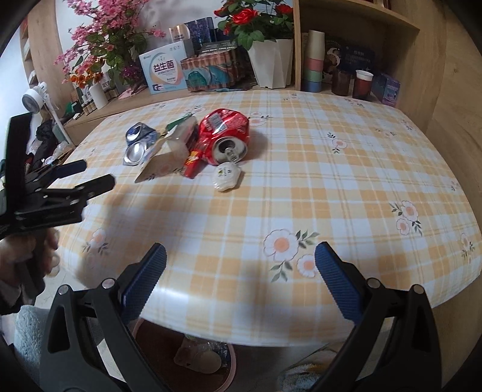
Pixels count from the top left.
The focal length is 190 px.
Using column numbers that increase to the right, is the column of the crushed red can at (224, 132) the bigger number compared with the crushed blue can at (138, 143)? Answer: yes
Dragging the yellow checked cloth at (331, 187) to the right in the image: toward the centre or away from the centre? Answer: away from the centre
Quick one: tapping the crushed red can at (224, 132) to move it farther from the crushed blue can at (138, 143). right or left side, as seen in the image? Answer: left
